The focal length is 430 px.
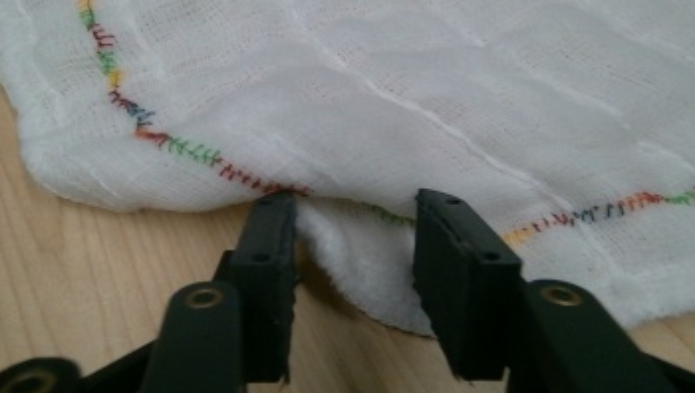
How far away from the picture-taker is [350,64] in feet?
0.41

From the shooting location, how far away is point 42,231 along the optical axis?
0.11m

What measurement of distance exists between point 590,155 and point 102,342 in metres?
0.13

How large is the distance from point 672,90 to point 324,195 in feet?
0.43

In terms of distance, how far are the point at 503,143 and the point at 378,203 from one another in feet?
0.13

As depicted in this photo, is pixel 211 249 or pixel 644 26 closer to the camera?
pixel 211 249

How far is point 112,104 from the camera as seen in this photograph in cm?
10.5

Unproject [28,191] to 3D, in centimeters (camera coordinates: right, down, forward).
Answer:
(-8.6, -0.1, 11.1)

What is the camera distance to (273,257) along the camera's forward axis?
70 millimetres

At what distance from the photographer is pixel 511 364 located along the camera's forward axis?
0.07 metres

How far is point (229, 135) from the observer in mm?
96

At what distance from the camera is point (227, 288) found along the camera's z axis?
2.62 inches

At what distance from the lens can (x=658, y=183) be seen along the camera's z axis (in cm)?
12.8

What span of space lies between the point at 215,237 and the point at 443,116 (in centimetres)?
6.7

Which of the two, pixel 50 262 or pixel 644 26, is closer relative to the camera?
pixel 50 262

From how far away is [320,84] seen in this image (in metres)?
0.11

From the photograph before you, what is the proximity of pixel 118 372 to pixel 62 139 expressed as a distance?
0.07m

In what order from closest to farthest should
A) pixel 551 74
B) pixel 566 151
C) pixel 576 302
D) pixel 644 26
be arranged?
pixel 576 302 < pixel 566 151 < pixel 551 74 < pixel 644 26

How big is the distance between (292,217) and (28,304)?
70mm

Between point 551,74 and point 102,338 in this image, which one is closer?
point 102,338

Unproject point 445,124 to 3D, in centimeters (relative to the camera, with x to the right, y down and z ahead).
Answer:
(2.6, -1.9, 11.5)

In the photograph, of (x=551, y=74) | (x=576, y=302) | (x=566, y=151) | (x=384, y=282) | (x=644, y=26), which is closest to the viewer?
(x=576, y=302)

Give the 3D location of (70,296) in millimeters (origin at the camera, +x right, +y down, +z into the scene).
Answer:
(-68, 25, 101)
